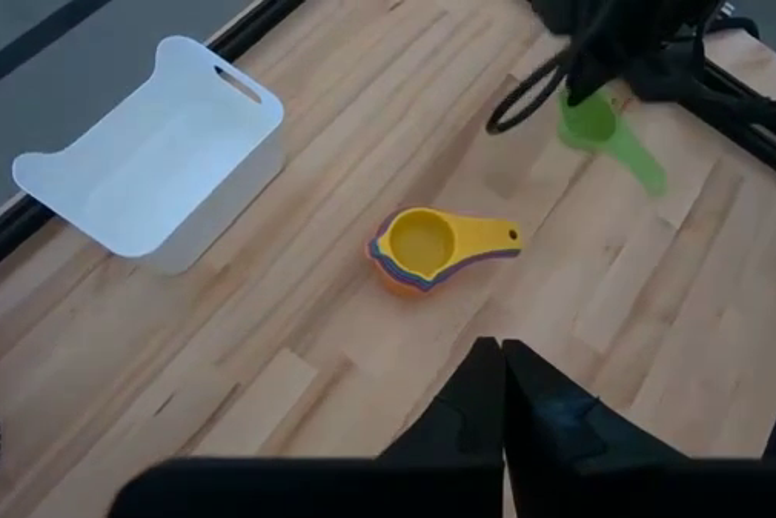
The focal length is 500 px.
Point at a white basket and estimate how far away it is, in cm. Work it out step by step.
Location: (155, 179)
Opposite edges: (114, 108), (229, 223)
Apparent size = √((229 - 114)² + (223 - 108)²) = 163 px
Real size ≈ 14.7 cm
Distance = focal length · real size / apparent size = 500 · 14.7 / 163 = 45.1 cm
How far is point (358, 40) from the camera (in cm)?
59.5
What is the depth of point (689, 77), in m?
0.64
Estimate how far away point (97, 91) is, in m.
1.41
